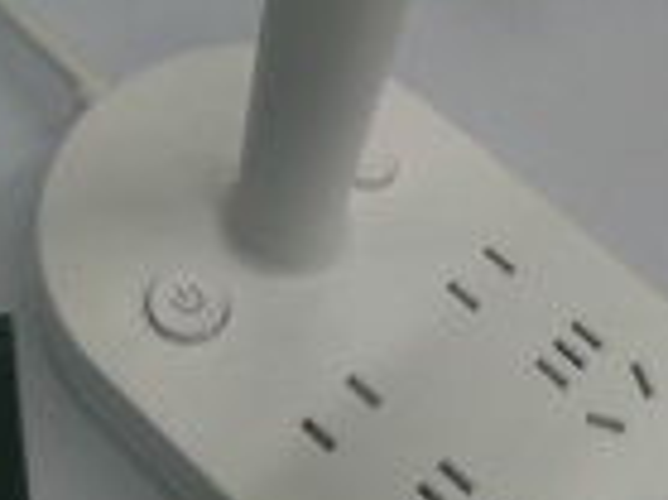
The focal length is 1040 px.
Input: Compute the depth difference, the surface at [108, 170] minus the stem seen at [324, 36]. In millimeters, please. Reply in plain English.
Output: It's 62 millimeters farther away.
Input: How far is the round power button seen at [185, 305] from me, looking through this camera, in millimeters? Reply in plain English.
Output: I'd estimate 202 millimeters.
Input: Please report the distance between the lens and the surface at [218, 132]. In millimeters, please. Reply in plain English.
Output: Depth: 227 millimeters.
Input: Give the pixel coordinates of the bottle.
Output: I can't find the bottle in this picture.
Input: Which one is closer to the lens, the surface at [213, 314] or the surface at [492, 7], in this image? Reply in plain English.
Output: I'd say the surface at [213, 314].
